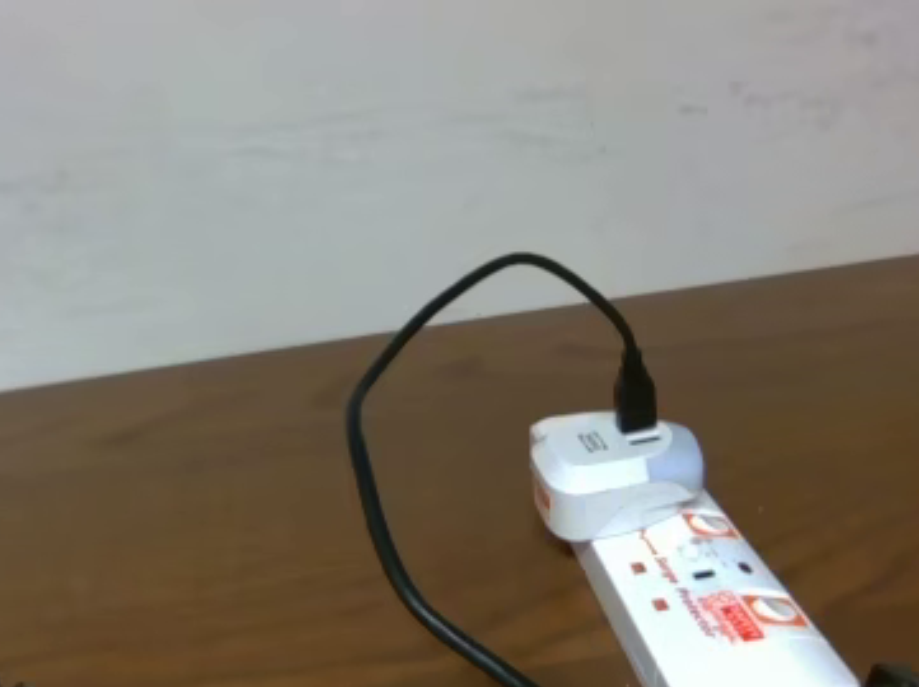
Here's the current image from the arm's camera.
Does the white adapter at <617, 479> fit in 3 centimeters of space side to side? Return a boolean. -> False
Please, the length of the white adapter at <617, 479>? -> ~7.0 centimeters.
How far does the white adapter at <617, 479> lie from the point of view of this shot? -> ~33.8 centimeters.
